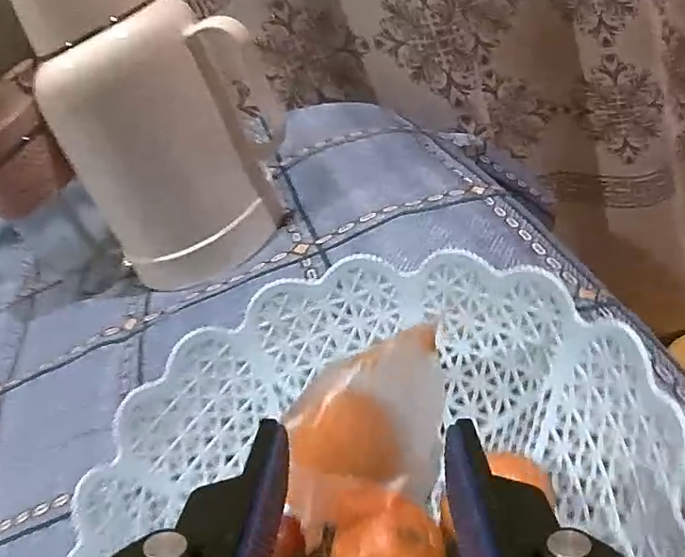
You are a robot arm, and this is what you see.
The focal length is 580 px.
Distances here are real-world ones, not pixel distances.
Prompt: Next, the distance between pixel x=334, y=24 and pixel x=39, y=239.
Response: That's roughly 14.3 inches.

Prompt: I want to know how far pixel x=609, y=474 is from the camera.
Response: 6.8 inches.

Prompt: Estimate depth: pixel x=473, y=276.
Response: Roughly 9.0 inches from the viewpoint.

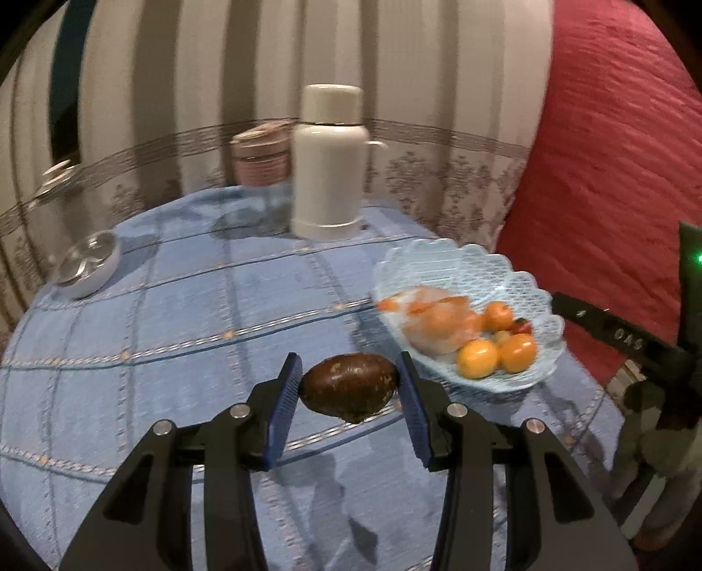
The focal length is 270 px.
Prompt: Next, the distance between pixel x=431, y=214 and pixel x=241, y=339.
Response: That's roughly 28.4 inches.

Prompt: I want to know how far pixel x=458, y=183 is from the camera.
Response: 28.2 inches.

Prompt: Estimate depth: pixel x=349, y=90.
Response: Roughly 12.0 inches from the viewpoint.

